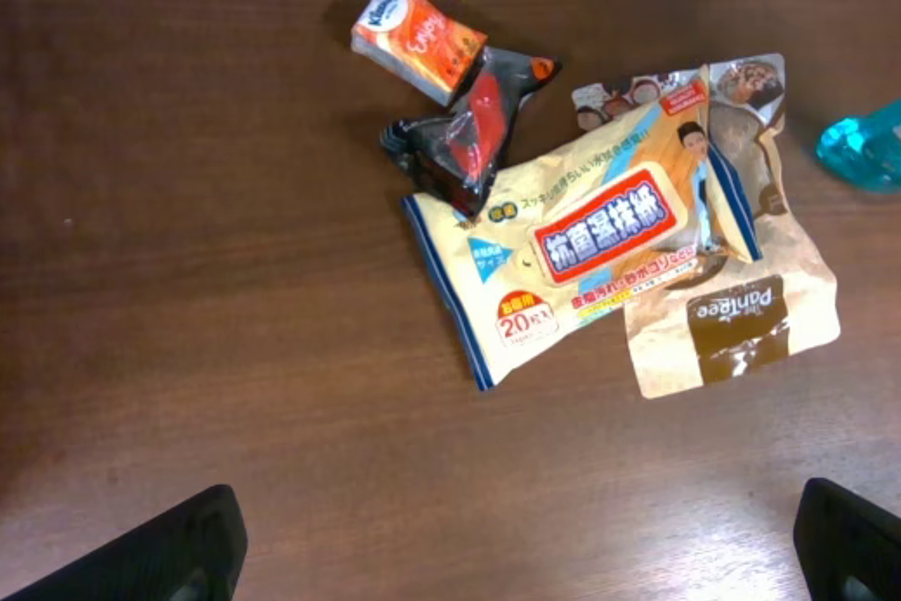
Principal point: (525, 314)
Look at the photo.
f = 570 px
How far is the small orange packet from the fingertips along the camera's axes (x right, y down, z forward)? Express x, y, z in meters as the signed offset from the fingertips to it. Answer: (-0.072, -0.209, 0.261)
